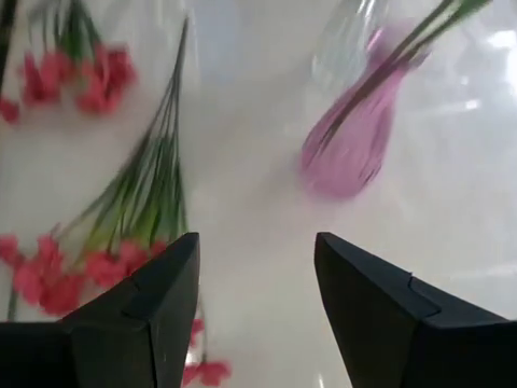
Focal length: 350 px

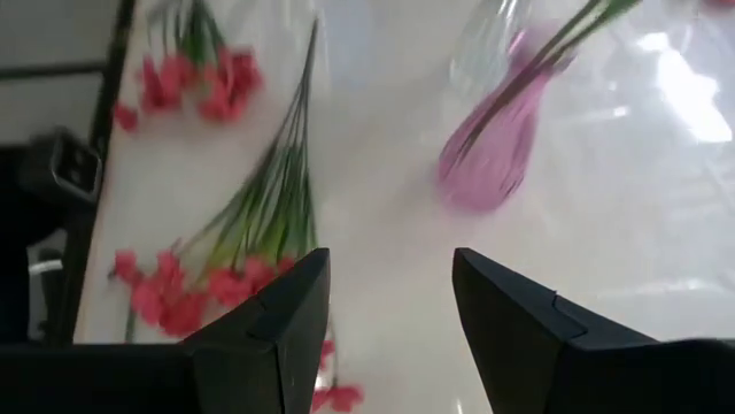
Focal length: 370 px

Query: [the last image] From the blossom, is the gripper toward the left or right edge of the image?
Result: right
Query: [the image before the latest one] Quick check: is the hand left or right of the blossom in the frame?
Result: right
